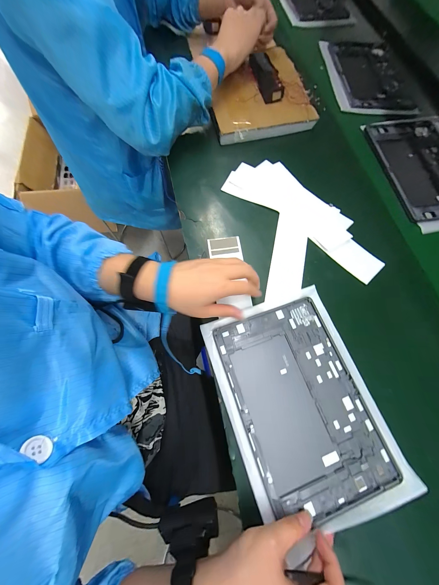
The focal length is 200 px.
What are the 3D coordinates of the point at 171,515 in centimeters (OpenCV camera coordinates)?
(-6.0, 28.3, 25.2)

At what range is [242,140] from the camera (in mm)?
423

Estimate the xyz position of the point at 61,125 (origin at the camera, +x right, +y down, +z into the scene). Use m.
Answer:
(-0.367, -0.388, 0.462)

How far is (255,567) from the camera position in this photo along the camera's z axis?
0.626 ft

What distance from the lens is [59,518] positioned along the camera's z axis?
15.1 centimetres

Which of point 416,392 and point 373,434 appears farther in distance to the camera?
point 416,392

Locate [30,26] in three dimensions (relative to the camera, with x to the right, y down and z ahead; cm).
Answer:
(-25.8, -36.2, 27.1)

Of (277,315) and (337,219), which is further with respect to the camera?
(337,219)

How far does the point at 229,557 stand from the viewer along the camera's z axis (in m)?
0.203

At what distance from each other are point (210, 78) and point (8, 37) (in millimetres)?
330

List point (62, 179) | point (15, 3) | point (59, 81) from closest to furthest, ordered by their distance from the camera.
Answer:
point (15, 3), point (59, 81), point (62, 179)

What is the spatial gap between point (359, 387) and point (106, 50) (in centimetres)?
58.9

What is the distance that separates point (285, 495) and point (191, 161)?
0.586m

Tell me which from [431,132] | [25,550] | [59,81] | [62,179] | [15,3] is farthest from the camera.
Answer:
[62,179]

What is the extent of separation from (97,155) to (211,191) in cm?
34.3

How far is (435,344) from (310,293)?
0.225 m

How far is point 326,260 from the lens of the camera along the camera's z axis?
0.354 meters

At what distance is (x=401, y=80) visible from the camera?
1.620ft

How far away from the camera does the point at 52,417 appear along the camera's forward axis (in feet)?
0.536

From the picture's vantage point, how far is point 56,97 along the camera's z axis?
0.396 metres

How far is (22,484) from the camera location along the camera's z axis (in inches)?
5.44

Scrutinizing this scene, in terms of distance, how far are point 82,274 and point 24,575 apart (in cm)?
25.4

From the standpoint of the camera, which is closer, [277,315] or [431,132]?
[277,315]
